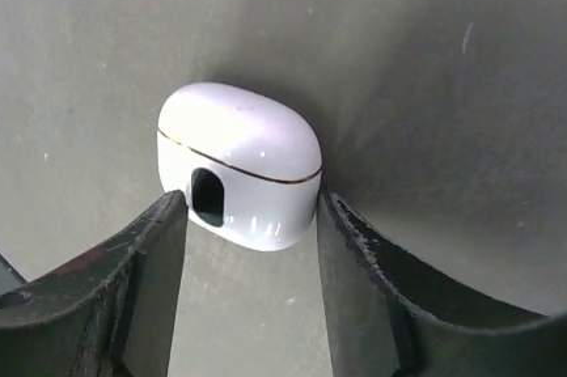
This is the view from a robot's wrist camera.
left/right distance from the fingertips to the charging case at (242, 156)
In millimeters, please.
left 2 millimetres
